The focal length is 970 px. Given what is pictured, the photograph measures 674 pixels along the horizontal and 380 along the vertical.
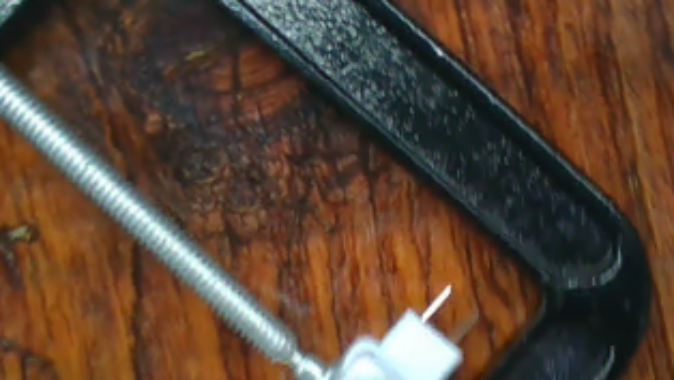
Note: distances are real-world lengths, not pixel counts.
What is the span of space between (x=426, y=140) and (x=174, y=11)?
11.0 centimetres

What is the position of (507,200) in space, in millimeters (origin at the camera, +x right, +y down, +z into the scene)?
(65, 4, 368)

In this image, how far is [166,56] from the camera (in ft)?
1.275

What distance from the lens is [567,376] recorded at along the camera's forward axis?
364 millimetres

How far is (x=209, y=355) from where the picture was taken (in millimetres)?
388

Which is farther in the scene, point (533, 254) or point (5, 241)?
point (5, 241)

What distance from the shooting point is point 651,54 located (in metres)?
0.375

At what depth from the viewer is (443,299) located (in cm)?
38.2

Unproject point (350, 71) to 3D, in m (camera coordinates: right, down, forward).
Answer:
(0.005, -0.045, 0.371)

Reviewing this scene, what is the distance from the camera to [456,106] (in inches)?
14.51

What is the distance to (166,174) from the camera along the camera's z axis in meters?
0.389

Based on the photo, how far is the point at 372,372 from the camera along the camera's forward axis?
33.6cm

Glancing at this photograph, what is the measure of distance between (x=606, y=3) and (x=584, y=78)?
0.030m

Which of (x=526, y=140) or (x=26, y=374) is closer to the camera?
(x=526, y=140)

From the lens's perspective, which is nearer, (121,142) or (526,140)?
(526,140)

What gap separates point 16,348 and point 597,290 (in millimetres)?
229

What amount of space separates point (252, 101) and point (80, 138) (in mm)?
66

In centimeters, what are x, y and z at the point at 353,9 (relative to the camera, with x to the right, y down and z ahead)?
(0.6, -6.8, 37.3)

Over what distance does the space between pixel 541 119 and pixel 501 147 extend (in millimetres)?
25

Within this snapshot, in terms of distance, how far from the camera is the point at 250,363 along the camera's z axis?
15.22 inches

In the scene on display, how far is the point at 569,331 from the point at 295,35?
154 millimetres
